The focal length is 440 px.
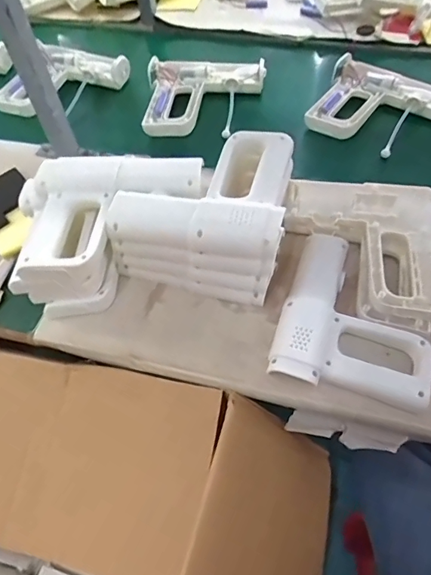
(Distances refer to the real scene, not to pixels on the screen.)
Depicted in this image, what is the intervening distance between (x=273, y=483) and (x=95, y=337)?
287 mm

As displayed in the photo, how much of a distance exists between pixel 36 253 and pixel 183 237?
0.540ft

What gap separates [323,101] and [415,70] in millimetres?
247

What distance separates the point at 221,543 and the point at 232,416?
5.48 inches

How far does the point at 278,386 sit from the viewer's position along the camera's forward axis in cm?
51.7

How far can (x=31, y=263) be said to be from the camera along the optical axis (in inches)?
19.35

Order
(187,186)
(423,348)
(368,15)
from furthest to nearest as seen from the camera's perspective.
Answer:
(368,15) > (187,186) > (423,348)

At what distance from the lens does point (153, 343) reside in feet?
1.818

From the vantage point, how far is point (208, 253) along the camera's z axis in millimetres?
519

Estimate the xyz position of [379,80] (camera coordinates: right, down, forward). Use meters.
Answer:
(0.297, -0.375, 0.775)

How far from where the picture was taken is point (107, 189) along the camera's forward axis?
55.7 cm

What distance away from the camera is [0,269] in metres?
0.616

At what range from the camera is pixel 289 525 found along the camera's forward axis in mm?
532

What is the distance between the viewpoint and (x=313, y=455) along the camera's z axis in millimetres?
589

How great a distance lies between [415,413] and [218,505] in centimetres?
24.8

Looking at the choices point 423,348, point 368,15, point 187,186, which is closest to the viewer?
point 423,348

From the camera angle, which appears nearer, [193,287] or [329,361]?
[329,361]

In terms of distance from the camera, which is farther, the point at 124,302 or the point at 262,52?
the point at 262,52

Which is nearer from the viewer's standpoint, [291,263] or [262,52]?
[291,263]

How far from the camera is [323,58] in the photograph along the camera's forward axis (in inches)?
35.67

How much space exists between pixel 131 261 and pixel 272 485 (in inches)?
13.01

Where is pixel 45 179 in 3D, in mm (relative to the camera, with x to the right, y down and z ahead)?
(-216, -137, 566)

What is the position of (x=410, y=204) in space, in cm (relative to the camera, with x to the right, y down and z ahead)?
(26.4, -11.3, 57.9)
